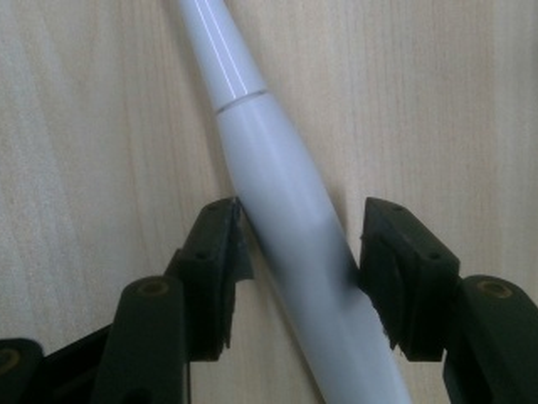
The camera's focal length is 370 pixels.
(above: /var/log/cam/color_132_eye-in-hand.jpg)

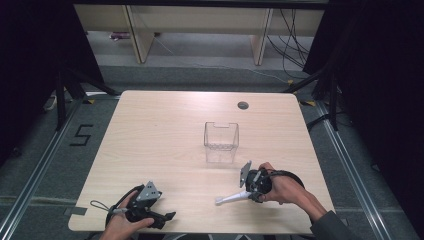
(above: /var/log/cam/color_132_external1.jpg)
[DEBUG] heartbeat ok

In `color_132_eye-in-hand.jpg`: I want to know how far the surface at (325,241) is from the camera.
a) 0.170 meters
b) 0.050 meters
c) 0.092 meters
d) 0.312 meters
c
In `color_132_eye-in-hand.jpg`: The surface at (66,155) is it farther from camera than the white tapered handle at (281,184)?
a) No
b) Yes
b
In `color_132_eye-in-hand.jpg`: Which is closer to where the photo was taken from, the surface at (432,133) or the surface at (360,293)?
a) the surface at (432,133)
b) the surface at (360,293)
b
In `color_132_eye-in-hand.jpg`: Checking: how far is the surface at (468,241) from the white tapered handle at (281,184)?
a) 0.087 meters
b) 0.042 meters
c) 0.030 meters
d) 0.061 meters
a
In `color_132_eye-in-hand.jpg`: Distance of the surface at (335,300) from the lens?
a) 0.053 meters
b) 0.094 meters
b
